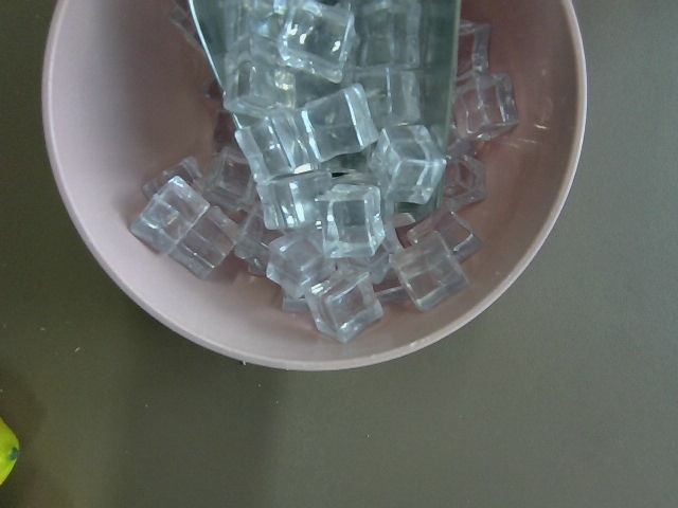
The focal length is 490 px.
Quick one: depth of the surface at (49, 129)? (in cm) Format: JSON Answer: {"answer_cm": 18.1}
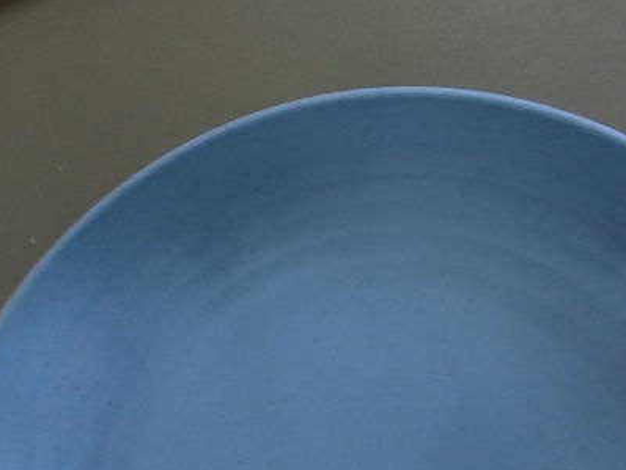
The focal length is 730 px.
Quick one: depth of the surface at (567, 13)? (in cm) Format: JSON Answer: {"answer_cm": 20.5}
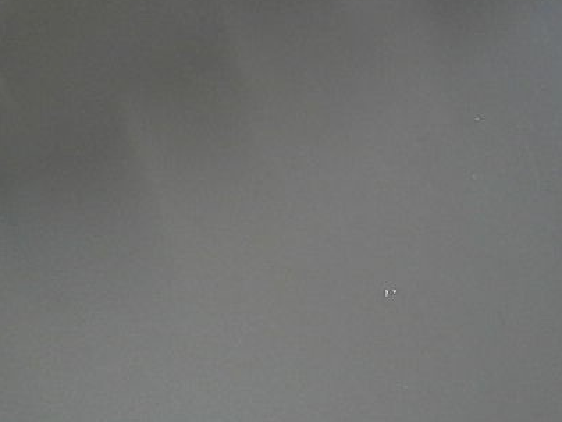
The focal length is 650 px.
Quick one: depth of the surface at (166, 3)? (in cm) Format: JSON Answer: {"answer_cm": 33.1}
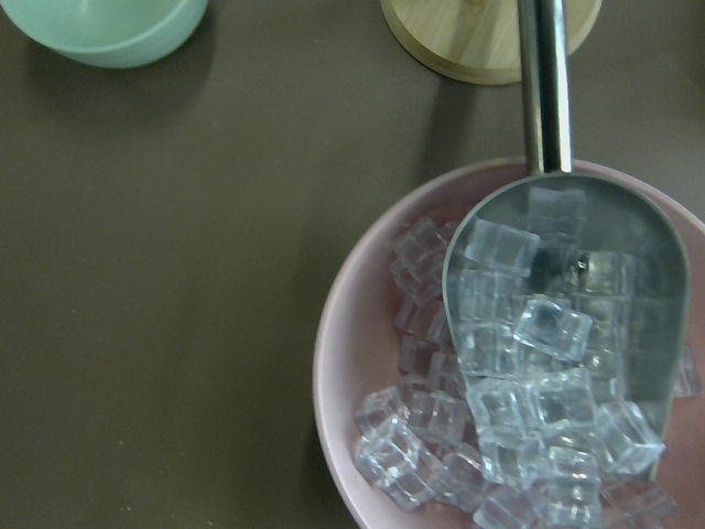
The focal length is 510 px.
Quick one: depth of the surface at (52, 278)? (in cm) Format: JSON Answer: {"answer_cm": 33.8}
